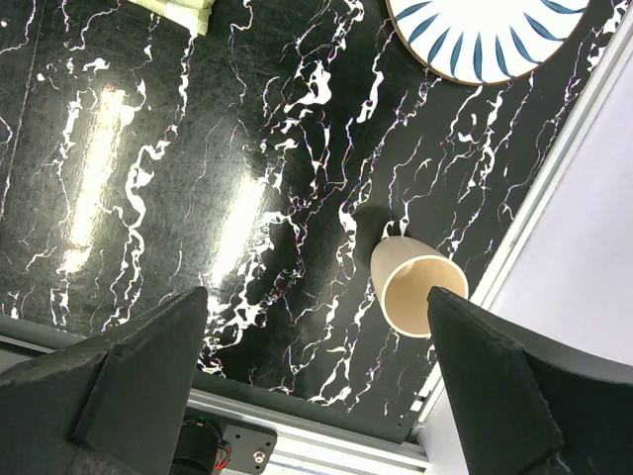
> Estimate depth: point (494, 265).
45.5 cm
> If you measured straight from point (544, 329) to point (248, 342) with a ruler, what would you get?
32.8 cm
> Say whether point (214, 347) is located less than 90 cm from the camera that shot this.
Yes
